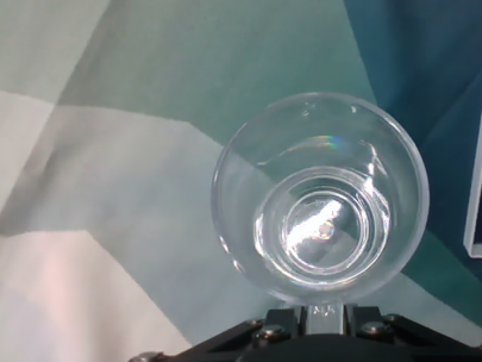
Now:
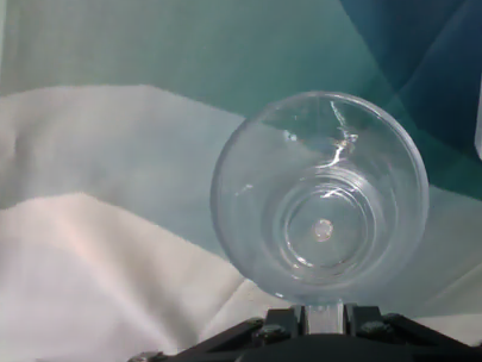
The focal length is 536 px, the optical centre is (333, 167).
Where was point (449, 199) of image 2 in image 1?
[436, 307]
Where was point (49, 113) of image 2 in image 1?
[90, 134]
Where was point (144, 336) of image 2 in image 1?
out of view
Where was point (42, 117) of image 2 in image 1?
[82, 137]
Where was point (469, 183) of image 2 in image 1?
[456, 292]
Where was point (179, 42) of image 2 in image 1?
[225, 84]
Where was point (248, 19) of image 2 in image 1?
[287, 74]
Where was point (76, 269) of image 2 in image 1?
[42, 334]
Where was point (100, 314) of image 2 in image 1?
out of view
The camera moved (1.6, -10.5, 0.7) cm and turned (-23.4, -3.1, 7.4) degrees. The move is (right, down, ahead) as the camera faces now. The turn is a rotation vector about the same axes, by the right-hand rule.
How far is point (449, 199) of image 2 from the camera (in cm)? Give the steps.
In image 1: (436, 307)
Lens distortion: small
Corrected for the turn = (436, 307) rotated by (23.4, 3.1, -7.4) degrees = (468, 69)
Parallax in y = 69 − 199 = -130 px
Pixels from centre = 69 − 167 = -98 px
Depth = (focal length × move down − pixels from centre × move ahead) / parallax = (536 × (-10.5) − (-98) × 0.7) / (-130) = (-5628 − (-68.6)) / (-130) = -5559.4 / (-130) = 42.8 cm
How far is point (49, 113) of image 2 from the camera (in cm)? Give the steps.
In image 1: (90, 134)
Lens distortion: small
Corrected for the turn = (90, 134) rotated by (23.4, 3.1, -7.4) degrees = (84, -66)
Parallax in y = -66 − 113 = -179 px
Pixels from centre = -66 − 167 = -233 px
Depth = (focal length × move down − pixels from centre × move ahead) / parallax = (536 × (-10.5) − (-233) × 0.7) / (-179) = (-5628 − (-163.1)) / (-179) = -5464.9 / (-179) = 30.5 cm
